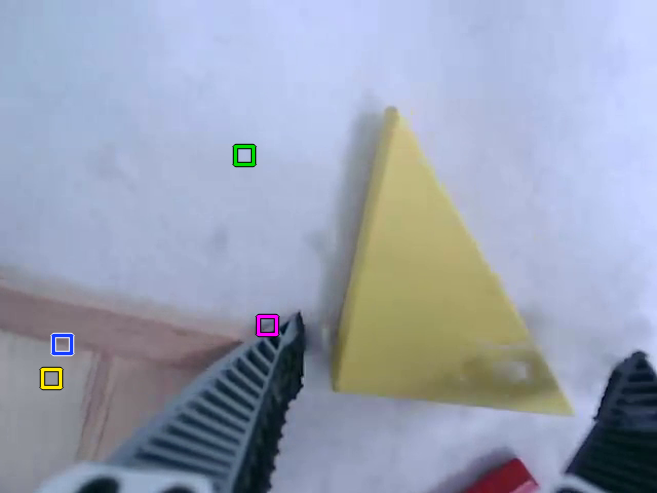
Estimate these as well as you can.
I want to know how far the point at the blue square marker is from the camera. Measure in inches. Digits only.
4.3
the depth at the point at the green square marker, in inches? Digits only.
4.1
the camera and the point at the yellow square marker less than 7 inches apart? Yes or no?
Yes
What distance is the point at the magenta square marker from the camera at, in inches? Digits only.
4.6
